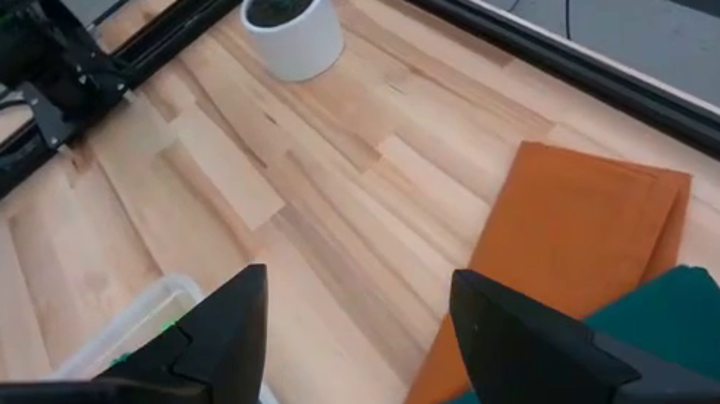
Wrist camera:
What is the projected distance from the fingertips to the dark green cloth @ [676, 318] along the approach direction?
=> 15.1 centimeters
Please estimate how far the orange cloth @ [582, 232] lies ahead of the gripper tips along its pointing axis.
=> 21.8 centimeters
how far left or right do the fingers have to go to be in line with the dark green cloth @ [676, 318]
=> 21.3 centimeters right
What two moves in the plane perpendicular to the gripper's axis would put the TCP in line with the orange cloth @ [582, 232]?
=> 18.5 centimeters right; 8.0 centimeters down
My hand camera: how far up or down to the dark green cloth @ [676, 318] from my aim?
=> 10.8 centimeters down
